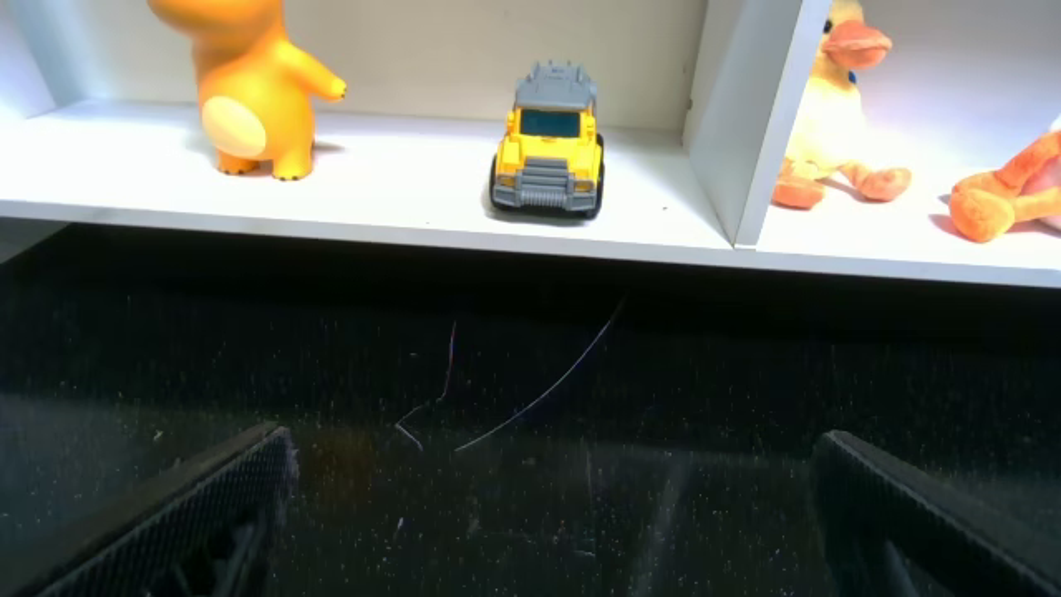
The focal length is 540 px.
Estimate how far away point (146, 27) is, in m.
0.427
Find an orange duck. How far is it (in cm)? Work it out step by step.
Position in the image: (251, 83)
Edges: (198, 101), (309, 54)
Apparent size = √((309 - 198)² + (101 - 54)²) = 121 px
Actual size ≈ 7.1 cm
Distance from the camera = focal length × actual size / apparent size = 540 × 7.1 / 121 = 31.7 cm
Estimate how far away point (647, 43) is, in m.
0.404
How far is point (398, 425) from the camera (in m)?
0.300
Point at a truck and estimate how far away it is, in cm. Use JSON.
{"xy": [551, 146], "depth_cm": 28.3}
